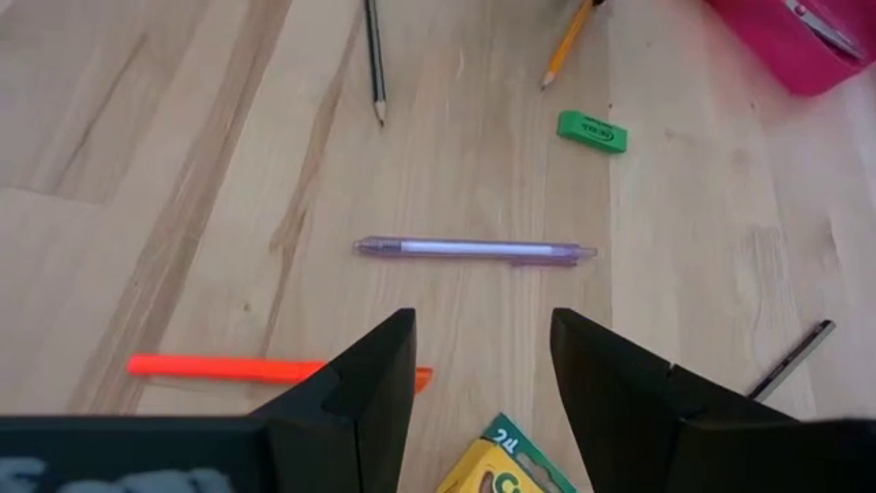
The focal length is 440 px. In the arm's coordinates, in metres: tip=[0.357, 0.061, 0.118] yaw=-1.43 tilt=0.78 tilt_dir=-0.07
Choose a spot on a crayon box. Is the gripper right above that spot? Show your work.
Crayon box: at (509, 464)
Spot straight below the gripper: (410, 381)
Offset right in the image ≈ 0.041 m
Offset up in the image ≈ -0.037 m
Image right, in the arm's axes = (cos(yaw), sin(yaw)) = (cos(-1.43), sin(-1.43)) = (0.140, -0.990)
Image up, in the arm's axes = (-sin(yaw), cos(yaw)) = (0.990, 0.140)
Move = offset right · image right + offset up · image up = 0.041 · (0.140, -0.990) + (-0.037) · (0.990, 0.140) = (-0.031, -0.046) m
New position = tip + move = (0.357, 0.061) + (-0.031, -0.046) = (0.326, 0.015) m
Length of the move = √((-0.031)² + (-0.046)²) = 0.055 m
Lined up (within 0.02 m)? 0.055 ≥ 0.02, so no
